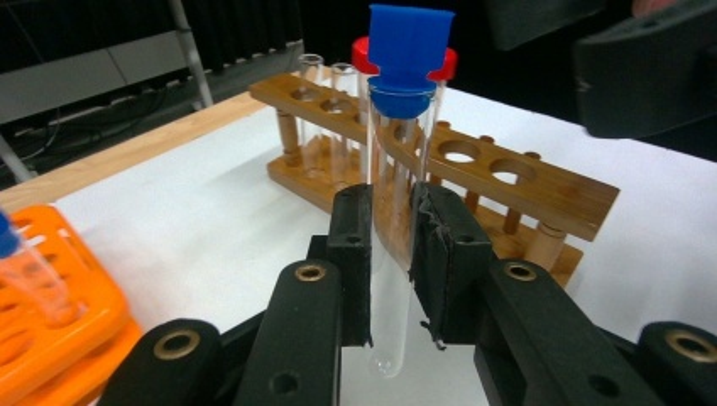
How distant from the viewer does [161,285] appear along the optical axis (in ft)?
0.791

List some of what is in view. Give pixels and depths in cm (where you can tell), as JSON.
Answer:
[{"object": "clear test tube", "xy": [391, 254]}, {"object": "blue cap", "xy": [408, 51], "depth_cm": 6.1}]

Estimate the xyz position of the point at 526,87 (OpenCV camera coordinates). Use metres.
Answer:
(0.408, -0.279, 0.877)

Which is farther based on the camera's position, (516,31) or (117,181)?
(117,181)

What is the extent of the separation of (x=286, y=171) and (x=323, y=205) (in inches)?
1.92

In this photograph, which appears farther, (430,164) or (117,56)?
(117,56)

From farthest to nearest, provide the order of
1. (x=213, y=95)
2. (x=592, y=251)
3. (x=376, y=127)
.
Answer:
(x=213, y=95)
(x=592, y=251)
(x=376, y=127)

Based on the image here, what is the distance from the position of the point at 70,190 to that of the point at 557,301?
0.434m

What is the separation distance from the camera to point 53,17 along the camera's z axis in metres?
1.467

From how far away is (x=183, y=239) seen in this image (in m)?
0.272

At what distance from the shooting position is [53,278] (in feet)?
0.514

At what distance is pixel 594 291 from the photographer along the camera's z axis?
9.11 inches

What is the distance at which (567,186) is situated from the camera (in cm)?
17.2

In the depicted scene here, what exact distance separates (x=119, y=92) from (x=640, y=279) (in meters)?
2.195

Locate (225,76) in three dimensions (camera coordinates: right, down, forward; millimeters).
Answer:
(-760, -731, 2114)

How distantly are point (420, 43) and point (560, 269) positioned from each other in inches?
8.38

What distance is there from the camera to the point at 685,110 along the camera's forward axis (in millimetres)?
75

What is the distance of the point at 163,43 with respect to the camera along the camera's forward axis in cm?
150.2
